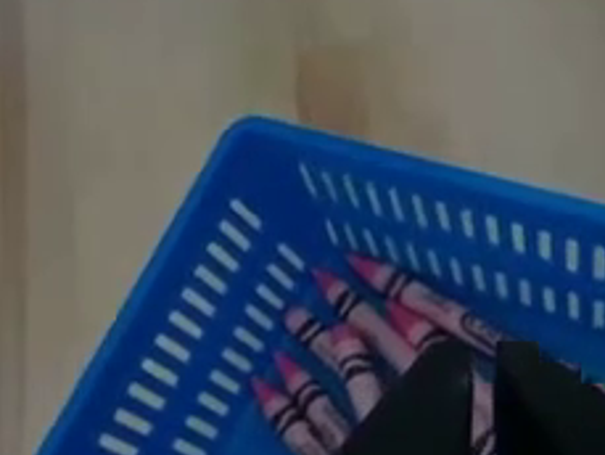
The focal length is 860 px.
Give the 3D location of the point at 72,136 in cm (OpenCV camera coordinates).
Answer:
(-8.7, -3.5, 34.3)

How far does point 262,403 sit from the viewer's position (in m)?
0.25

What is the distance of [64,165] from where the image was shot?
13.27 inches

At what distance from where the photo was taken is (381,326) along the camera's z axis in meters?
0.25

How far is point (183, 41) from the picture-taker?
347mm

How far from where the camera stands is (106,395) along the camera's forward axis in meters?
0.22

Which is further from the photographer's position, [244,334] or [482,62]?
[482,62]

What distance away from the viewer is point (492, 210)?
0.20 m

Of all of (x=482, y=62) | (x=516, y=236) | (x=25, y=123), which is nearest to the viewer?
(x=516, y=236)

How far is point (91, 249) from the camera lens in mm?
313

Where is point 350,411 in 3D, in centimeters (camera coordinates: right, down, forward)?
(1.4, 5.2, 24.2)

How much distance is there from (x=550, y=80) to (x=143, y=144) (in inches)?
5.91

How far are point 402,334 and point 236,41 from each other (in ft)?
0.49

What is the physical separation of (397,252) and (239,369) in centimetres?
5.7

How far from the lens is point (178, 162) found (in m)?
0.32

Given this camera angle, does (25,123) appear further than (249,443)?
Yes

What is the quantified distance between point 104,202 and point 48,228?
0.075 feet

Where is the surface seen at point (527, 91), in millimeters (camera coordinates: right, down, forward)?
(75, -45, 279)

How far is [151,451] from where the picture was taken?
0.23 m

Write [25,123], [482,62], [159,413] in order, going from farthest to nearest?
[25,123] → [482,62] → [159,413]

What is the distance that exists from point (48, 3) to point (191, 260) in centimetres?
20.2

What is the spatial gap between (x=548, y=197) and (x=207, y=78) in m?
0.17
